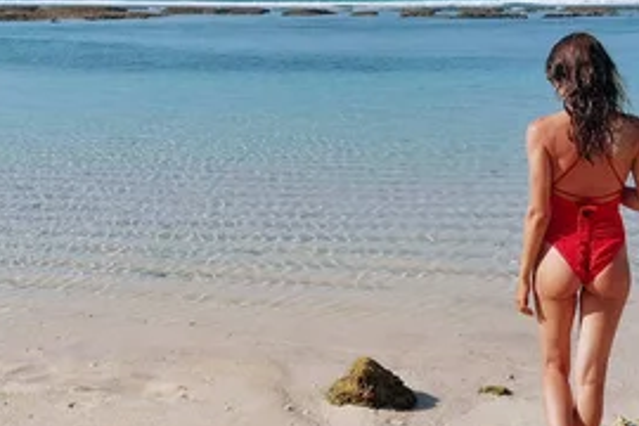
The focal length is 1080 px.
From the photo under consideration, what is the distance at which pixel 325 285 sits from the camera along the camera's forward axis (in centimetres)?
839

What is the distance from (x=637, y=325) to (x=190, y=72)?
22.7 metres

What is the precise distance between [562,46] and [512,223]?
234 inches

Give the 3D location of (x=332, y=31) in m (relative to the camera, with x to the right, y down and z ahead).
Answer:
(0.63, -8.64, 51.47)

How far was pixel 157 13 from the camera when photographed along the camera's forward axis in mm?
78811

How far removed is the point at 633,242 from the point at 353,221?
8.58 ft

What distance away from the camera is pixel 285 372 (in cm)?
648

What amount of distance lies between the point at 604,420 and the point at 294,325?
2498mm

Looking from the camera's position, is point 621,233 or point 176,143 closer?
point 621,233

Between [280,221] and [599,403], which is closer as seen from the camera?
[599,403]

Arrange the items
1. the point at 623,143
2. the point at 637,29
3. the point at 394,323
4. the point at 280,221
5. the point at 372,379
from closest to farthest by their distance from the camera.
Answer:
the point at 623,143
the point at 372,379
the point at 394,323
the point at 280,221
the point at 637,29

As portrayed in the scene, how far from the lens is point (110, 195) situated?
1185cm

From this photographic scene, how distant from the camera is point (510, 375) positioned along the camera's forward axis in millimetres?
6383

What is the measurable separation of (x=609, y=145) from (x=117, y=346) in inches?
151

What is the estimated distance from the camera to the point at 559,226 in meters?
4.50

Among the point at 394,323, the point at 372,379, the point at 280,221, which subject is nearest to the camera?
the point at 372,379

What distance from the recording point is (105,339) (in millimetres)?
7159

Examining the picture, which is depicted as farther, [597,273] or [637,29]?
[637,29]

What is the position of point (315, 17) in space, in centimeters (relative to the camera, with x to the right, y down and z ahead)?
(-22, -1260, 6966)

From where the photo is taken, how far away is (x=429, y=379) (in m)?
6.34

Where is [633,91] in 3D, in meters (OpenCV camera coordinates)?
(6.64, -2.58, 22.72)

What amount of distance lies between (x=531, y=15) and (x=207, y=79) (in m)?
47.9

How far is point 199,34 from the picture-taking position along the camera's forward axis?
50229mm
